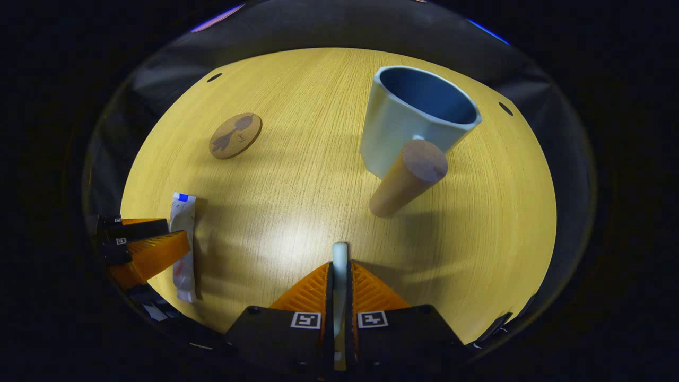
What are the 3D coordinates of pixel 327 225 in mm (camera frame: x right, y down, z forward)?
(-11, 30, 149)

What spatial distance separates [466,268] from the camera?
0.132 metres

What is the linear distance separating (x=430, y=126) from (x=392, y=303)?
0.110m

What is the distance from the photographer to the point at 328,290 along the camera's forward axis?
93 mm

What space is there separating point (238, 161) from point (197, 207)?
0.085 m

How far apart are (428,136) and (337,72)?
0.897ft

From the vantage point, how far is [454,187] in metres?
0.161

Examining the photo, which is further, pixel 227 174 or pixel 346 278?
pixel 227 174

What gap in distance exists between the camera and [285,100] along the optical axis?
0.204 meters

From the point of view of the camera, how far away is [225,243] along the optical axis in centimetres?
14.2

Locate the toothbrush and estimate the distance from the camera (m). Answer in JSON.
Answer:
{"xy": [339, 255], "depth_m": 0.133}

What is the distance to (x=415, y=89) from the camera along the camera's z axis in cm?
10.5

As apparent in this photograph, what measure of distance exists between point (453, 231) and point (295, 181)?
17.3cm

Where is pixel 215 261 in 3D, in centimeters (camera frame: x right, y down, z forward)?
(-13.6, 8.1, 13.6)

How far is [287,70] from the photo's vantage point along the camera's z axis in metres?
0.242

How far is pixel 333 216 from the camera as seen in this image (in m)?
0.152

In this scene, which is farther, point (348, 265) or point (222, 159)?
point (222, 159)

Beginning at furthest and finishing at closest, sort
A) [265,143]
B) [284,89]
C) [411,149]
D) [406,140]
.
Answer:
[284,89] → [265,143] → [406,140] → [411,149]
